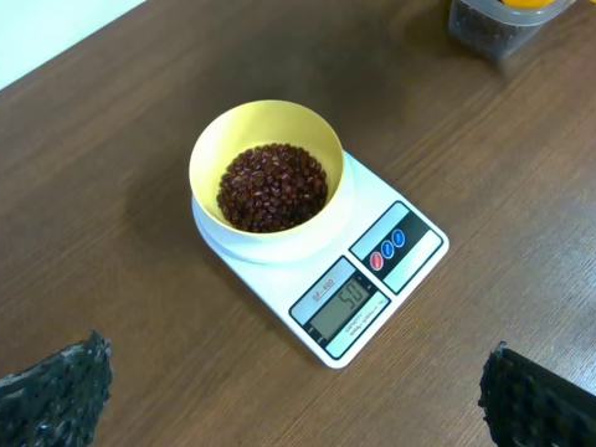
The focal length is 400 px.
[INFO] the spot at (x=68, y=363) camera range: 8.0 centimetres
[INFO] closest between the spot at (x=497, y=101) and the spot at (x=252, y=424): the spot at (x=252, y=424)
[INFO] closest between the spot at (x=235, y=251) and the spot at (x=24, y=215): the spot at (x=235, y=251)
[INFO] the spot at (x=216, y=235) range from camera: 33.5 centimetres
[INFO] distance camera to the spot at (x=325, y=360): 31.4 centimetres
[INFO] measured distance the spot at (x=24, y=215) to the spot at (x=216, y=235): 21.1 centimetres
[INFO] true distance the spot at (x=252, y=424) to the spot at (x=235, y=251): 13.5 centimetres
[INFO] the spot at (x=325, y=360) to the spot at (x=68, y=363) straight line: 25.6 centimetres
